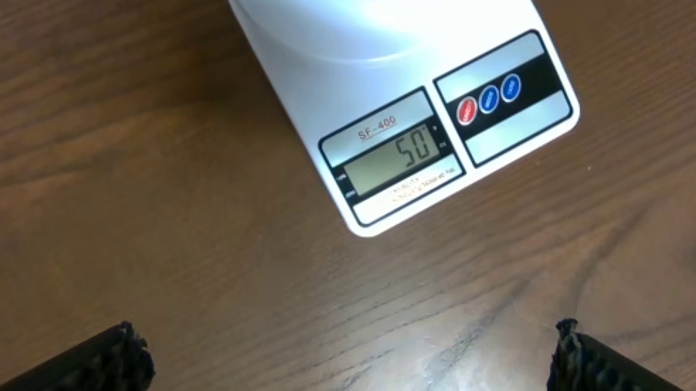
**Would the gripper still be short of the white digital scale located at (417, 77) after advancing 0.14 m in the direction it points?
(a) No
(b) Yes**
b

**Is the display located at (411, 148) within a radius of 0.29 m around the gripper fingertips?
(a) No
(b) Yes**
b

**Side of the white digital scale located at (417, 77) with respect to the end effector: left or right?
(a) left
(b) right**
b

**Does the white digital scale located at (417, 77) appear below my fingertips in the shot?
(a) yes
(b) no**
b

